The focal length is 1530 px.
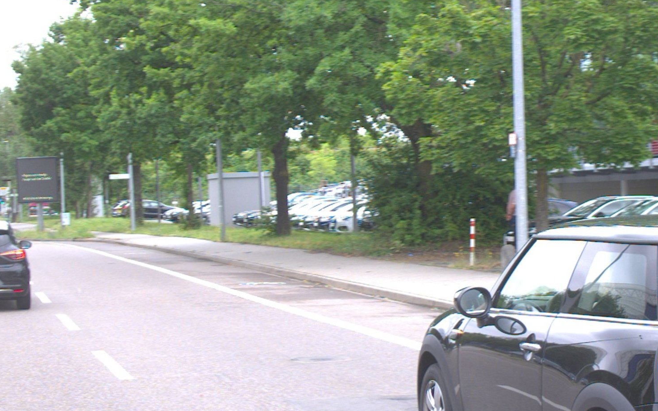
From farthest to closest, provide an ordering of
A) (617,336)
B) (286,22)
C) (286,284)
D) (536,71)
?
(286,22), (286,284), (536,71), (617,336)

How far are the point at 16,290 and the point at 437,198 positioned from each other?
16.9m

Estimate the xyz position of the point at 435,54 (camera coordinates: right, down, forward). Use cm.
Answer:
(191, -268, 2724)

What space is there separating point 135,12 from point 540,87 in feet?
74.5

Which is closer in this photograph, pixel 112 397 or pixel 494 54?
pixel 112 397

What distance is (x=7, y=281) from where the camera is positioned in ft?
74.1

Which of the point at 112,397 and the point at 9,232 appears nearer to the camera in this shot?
the point at 112,397

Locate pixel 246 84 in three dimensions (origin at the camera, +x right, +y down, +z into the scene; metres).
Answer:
(-2.13, -3.10, 39.53)

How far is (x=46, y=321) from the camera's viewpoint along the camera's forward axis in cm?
2181

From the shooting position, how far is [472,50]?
30.3 m

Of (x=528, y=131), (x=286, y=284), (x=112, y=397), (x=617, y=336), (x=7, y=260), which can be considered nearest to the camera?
(x=617, y=336)

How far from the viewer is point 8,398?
13.0m

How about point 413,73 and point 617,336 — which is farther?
point 413,73

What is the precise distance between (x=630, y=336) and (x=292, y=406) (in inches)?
234

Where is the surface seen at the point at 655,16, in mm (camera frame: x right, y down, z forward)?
(5750, -3302, 26854)

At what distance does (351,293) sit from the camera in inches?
1060

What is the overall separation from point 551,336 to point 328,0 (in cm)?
2551

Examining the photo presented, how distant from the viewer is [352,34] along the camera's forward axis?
3791 centimetres

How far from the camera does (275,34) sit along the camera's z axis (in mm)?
39781

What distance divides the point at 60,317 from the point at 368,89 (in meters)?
12.7

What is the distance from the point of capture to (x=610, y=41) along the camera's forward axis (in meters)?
26.3

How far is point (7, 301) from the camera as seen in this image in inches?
893

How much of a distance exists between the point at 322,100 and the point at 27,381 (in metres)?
25.5
